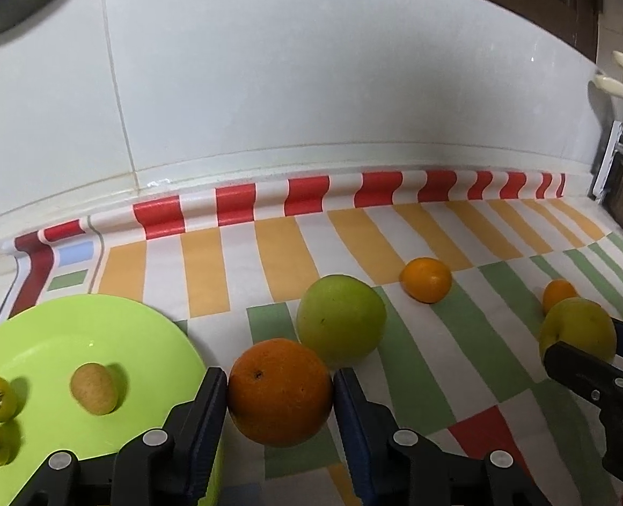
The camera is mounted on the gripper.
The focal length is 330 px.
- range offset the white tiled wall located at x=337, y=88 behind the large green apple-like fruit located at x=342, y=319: 11.4cm
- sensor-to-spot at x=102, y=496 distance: 5.0cm
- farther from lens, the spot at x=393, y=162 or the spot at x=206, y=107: the spot at x=393, y=162
